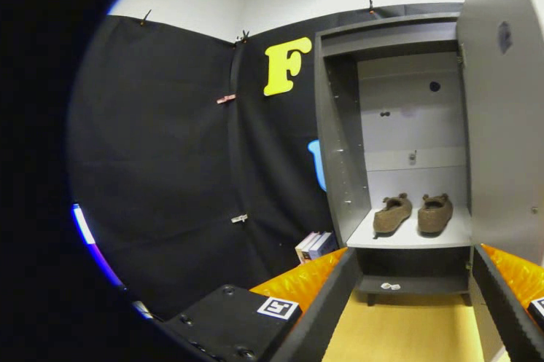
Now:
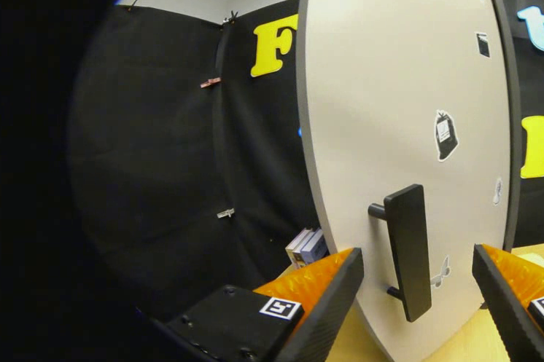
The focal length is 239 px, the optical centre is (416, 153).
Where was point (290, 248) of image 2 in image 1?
[299, 248]
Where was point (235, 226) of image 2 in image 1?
[247, 231]
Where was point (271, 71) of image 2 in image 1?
[282, 91]
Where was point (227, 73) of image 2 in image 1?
[241, 90]
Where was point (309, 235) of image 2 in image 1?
[316, 237]
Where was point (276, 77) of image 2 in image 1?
[286, 97]
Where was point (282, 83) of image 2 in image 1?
[291, 102]
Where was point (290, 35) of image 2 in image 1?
[299, 57]
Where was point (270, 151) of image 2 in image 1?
[282, 163]
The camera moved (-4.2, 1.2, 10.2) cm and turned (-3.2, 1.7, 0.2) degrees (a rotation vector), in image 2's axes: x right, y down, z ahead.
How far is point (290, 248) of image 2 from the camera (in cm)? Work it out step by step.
Match in image 1: (299, 248)
Lens distortion: too large to triangulate
Depth ≈ 55.9 cm
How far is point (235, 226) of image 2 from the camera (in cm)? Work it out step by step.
Match in image 1: (247, 231)
Lens distortion: too large to triangulate
Depth ≈ 82.8 cm
